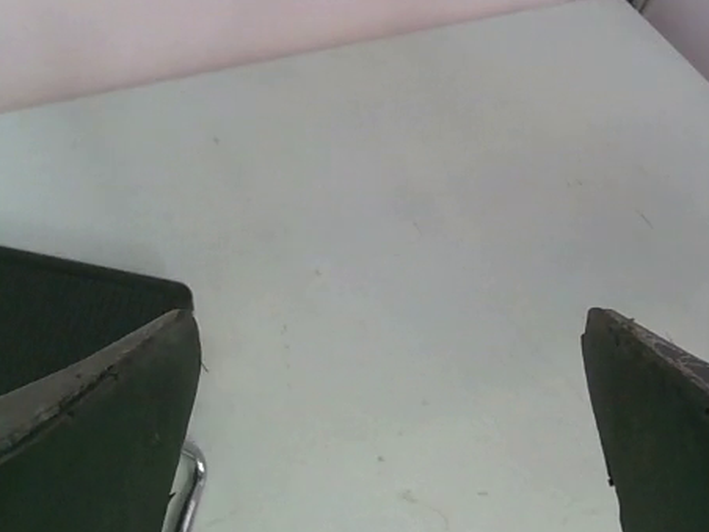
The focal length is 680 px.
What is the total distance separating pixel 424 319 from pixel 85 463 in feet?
1.516

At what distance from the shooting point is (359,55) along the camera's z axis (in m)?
0.715

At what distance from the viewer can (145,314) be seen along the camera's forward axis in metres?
0.458

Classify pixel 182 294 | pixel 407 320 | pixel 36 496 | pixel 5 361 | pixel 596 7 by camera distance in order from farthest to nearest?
pixel 596 7 > pixel 407 320 > pixel 182 294 > pixel 5 361 > pixel 36 496

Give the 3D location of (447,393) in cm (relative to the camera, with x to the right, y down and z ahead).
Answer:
(7.3, 9.8, 52.0)

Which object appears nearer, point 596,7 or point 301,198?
point 301,198

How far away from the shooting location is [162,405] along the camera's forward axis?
0.130 metres

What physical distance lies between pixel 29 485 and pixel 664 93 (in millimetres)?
835

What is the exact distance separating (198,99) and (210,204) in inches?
4.93

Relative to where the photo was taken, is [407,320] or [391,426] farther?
[407,320]

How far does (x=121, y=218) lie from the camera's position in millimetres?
554

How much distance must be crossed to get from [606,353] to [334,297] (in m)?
0.422

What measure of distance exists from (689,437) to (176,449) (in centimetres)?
9.5

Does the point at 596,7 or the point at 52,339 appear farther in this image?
the point at 596,7

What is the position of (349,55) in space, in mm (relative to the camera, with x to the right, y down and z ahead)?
(-5, -224, 711)

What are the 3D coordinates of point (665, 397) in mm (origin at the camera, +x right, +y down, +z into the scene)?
(48, 20, 102)

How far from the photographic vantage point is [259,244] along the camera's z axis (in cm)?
56.4

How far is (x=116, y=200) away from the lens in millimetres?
563

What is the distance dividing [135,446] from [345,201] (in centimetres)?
49.5

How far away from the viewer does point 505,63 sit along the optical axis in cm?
75.3

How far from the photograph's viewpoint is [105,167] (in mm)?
579

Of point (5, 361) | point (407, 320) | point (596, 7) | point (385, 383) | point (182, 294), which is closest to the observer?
point (5, 361)

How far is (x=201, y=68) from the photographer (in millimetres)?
662
